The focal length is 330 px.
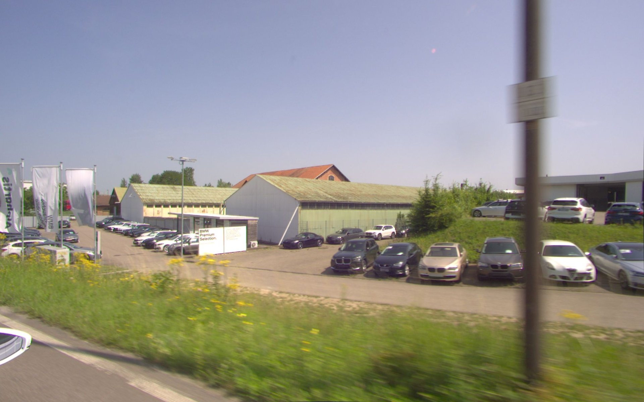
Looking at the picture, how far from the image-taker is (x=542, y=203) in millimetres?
2090

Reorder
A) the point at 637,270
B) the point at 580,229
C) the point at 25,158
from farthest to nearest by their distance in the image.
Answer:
1. the point at 580,229
2. the point at 25,158
3. the point at 637,270

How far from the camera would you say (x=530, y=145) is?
84.1 inches

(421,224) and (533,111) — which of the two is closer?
(533,111)

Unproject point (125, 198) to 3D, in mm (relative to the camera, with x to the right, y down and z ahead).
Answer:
(-42189, -1733, 70696)

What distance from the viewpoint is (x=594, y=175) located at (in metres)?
47.9

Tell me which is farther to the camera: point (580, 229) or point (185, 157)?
point (185, 157)

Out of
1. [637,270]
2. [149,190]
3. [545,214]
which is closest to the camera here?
[545,214]

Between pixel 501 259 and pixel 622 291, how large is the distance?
4009 mm

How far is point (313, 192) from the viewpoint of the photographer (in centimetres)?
3807

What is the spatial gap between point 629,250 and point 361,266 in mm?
11168

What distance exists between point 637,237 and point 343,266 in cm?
1530

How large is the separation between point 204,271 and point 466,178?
29.4 meters

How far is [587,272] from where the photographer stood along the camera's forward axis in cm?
1291

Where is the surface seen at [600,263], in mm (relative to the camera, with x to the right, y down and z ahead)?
(12213, 2396, 14451)

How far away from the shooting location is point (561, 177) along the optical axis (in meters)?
50.8

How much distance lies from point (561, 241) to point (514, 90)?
16609 mm

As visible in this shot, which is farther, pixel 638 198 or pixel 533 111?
pixel 638 198

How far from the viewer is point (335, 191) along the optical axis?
136 feet

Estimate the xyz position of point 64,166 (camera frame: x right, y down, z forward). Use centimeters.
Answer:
(-1459, -219, 1861)

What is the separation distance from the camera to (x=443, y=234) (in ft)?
73.3

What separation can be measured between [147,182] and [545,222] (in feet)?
250

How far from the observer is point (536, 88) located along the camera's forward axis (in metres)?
2.12
